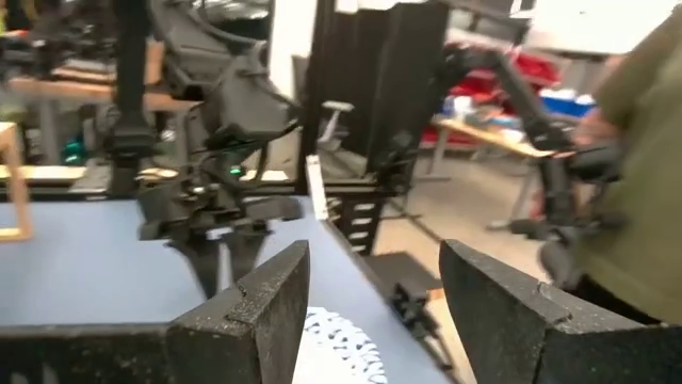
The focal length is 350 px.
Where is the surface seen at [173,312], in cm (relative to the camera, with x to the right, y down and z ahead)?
(-21.4, 14.5, 42.9)

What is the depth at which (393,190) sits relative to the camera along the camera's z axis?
0.966 m

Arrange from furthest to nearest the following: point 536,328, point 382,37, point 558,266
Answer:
point 382,37
point 558,266
point 536,328

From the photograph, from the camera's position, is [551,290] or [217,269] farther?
[217,269]

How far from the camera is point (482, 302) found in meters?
0.080

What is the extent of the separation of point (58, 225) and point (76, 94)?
1503mm

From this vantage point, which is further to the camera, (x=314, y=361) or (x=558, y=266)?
(x=558, y=266)

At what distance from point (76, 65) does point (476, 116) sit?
3466 mm

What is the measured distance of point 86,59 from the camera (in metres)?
2.092

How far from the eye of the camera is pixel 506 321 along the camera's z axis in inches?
2.76

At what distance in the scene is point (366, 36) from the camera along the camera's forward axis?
3376 millimetres

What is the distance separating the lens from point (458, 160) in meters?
5.593

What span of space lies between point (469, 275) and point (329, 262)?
20.72 inches

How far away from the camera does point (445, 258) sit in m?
0.101

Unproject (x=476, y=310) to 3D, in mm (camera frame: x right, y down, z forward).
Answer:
(32, 28, 82)

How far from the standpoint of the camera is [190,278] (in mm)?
492

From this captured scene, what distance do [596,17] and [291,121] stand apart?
6.423m

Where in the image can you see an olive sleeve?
[644, 80]
